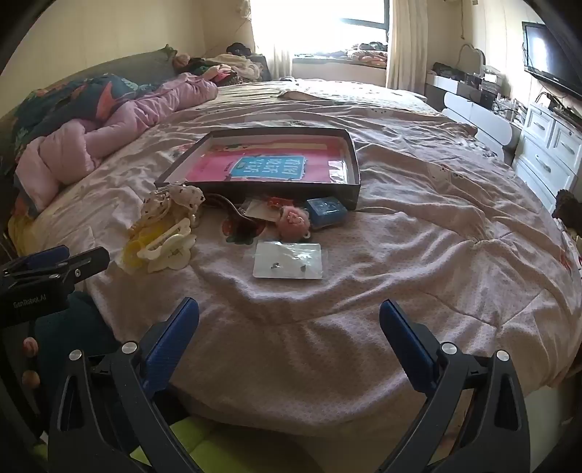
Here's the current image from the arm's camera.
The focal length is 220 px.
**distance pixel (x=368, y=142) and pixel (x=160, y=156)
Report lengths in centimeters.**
My estimate is 47.6cm.

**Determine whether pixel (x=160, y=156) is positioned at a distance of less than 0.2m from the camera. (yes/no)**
No

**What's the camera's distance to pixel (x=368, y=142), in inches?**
I'd estimate 15.8in.

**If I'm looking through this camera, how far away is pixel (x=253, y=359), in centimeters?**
That's 16.2cm.

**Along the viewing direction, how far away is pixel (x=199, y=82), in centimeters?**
Estimated at 101.8cm.

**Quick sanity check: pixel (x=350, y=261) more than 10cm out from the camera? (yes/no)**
Yes

